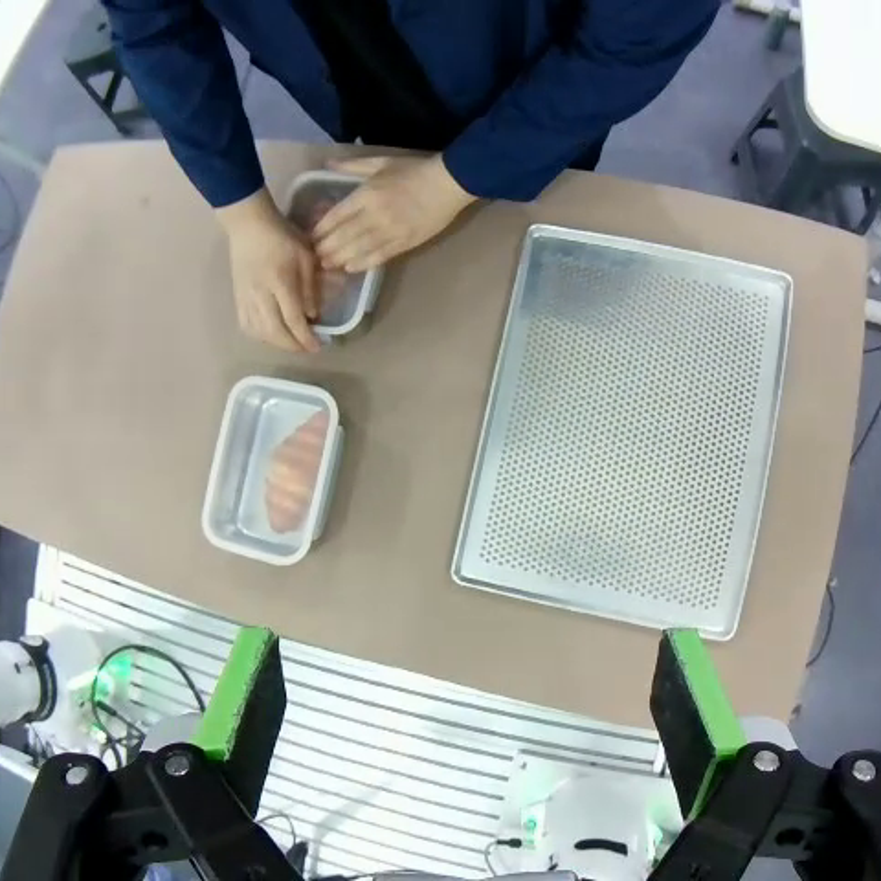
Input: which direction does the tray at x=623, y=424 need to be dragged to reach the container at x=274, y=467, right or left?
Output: left
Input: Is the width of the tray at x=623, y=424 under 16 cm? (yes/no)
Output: no
